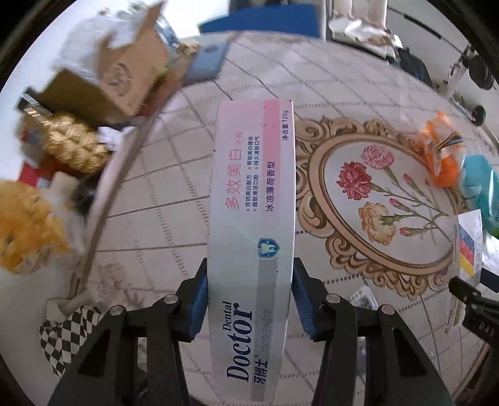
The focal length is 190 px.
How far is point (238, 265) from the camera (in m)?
0.10
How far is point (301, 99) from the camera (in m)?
0.26
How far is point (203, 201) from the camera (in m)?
0.25
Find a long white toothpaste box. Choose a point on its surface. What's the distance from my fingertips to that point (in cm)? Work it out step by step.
Where the fingertips would meet: pixel (250, 262), depth ≈ 13.1 cm
Long white toothpaste box: pixel (252, 196), depth ≈ 10.1 cm
Forward = object depth - fingertip depth = 10.1 - 13.1 = -3.0 cm
Right of the fingertips ≈ 0.1 cm
Down from the fingertips ≈ -4.3 cm
Straight-line distance = sqrt(forward^2 + right^2 + down^2) = sqrt((-3.0)^2 + 0.1^2 + (-4.3)^2) = 5.2 cm
